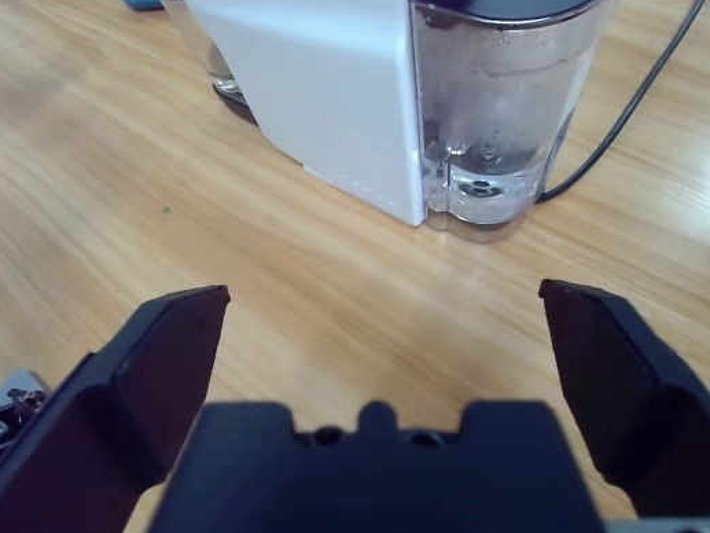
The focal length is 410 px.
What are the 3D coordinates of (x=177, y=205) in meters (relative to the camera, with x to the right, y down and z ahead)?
(-0.159, -0.054, 0.387)

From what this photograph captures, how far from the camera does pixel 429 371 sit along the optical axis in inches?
10.56

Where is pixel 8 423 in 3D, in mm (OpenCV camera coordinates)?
(-239, 108, 282)

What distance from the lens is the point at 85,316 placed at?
34.8cm

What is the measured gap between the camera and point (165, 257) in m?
0.361

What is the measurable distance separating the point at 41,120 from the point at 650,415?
0.617 m

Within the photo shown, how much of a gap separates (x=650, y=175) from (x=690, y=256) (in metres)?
0.073

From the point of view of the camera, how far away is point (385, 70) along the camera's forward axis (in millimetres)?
217

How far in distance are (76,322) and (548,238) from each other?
0.383 m

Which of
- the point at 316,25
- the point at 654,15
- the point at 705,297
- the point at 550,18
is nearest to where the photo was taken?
the point at 550,18

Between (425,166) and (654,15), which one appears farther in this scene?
(654,15)

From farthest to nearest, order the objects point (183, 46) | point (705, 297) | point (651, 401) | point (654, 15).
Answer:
point (183, 46) > point (654, 15) > point (705, 297) > point (651, 401)

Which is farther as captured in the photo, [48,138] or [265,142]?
[48,138]

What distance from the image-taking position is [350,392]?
273mm

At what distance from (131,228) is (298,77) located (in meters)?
0.216

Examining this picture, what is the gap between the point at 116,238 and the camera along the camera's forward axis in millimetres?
383

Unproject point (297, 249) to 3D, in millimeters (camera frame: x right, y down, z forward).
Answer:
(-47, -13, 338)

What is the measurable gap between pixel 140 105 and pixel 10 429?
34.0 cm

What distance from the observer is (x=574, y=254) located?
0.946ft

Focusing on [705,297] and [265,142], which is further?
[265,142]

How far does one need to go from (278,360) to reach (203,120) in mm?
274

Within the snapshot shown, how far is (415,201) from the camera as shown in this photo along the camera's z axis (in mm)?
298

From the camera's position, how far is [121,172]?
1.387 ft
